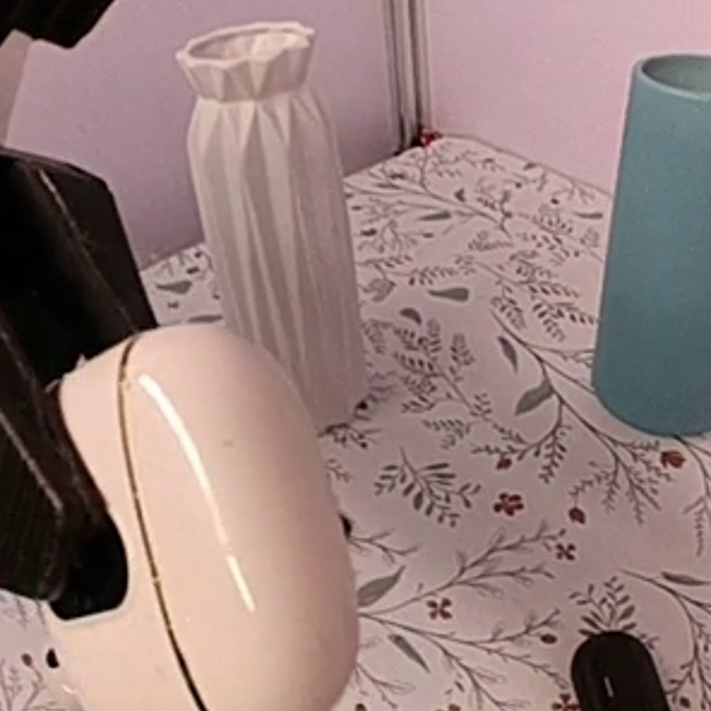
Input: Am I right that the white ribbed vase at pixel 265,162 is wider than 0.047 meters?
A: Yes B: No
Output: A
